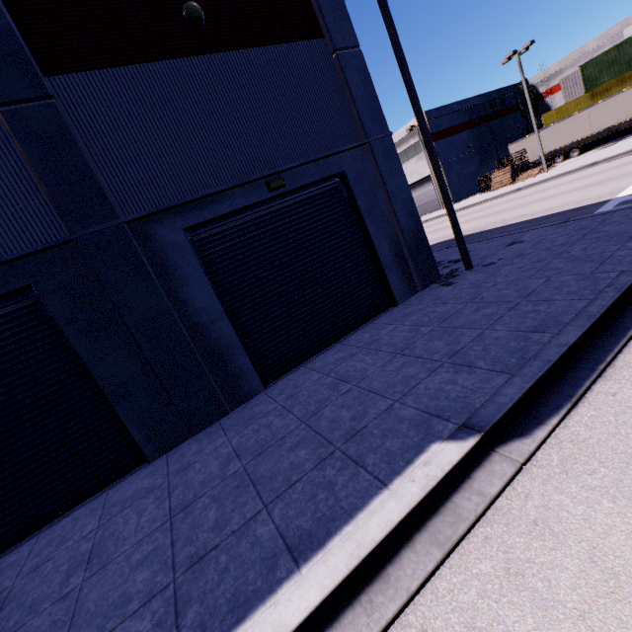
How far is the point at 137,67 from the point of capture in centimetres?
692

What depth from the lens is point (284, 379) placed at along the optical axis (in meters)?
8.23

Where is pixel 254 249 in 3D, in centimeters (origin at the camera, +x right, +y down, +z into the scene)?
(-165, -178, 846)

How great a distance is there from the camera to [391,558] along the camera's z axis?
3.12 meters

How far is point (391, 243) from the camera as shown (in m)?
10.1

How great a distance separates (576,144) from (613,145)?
456 centimetres

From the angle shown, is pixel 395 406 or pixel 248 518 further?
pixel 395 406

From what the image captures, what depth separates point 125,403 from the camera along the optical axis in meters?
6.89

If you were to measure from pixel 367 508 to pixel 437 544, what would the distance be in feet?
2.53

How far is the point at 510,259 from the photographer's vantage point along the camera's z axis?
379 inches

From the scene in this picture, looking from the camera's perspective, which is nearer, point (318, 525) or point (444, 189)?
point (318, 525)

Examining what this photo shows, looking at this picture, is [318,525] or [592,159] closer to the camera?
[318,525]

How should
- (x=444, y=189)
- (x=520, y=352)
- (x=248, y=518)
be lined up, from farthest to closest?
(x=444, y=189), (x=520, y=352), (x=248, y=518)

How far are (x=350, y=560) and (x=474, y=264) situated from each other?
10.1m

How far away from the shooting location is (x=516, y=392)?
420cm

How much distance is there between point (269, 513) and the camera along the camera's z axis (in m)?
4.09

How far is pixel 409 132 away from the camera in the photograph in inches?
1515

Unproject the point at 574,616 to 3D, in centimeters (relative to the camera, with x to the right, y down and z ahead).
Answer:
(186, 217, 228)

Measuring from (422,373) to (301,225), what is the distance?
18.0ft

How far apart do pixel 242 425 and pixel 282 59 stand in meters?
9.33

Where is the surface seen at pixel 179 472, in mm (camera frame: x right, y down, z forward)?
(-2624, 3003, 6062)

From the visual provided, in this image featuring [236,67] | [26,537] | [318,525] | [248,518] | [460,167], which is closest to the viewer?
[318,525]

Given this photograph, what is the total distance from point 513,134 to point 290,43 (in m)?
47.9
